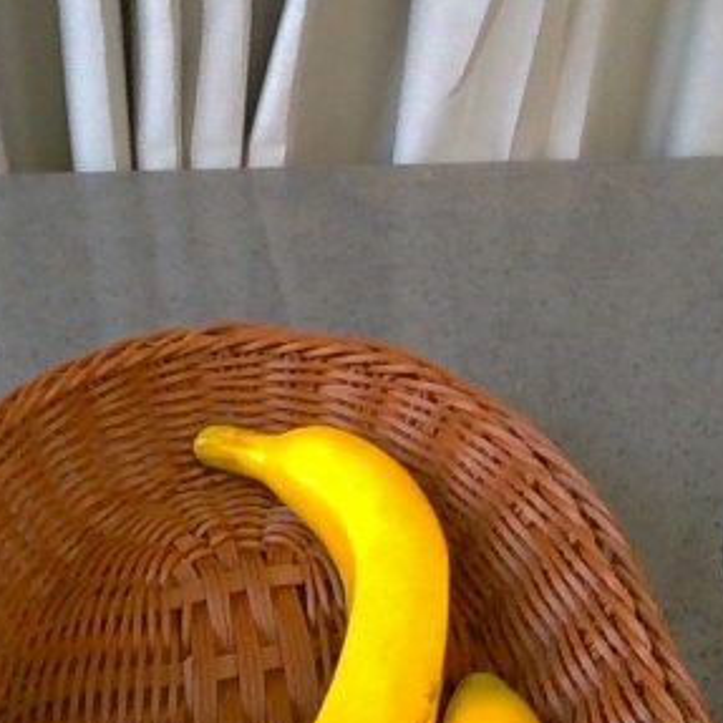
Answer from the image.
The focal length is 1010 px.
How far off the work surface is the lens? The camera is 30.4 centimeters above the work surface.
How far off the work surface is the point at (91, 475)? Measured up from the work surface, the point at (91, 475) is at 3.2 centimeters.
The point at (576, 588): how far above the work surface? Relative to the work surface, the height of the point at (576, 588) is 5.6 centimeters.
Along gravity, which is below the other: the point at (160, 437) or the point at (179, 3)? Of the point at (160, 437) and the point at (179, 3), the point at (160, 437) is lower.
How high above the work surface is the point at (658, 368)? The point at (658, 368) is 0.0 centimeters above the work surface.
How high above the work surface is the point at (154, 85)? Relative to the work surface, the height of the point at (154, 85) is 6.5 centimeters.
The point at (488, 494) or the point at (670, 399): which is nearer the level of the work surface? Of the point at (488, 494) and the point at (670, 399), the point at (670, 399) is lower.
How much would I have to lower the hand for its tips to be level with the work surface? The tool tip's height over the work surface is 23.0 centimeters.
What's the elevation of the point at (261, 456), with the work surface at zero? Measured up from the work surface, the point at (261, 456) is at 4.7 centimeters.
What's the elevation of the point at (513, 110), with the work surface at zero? Relative to the work surface, the height of the point at (513, 110) is 4.6 centimeters.
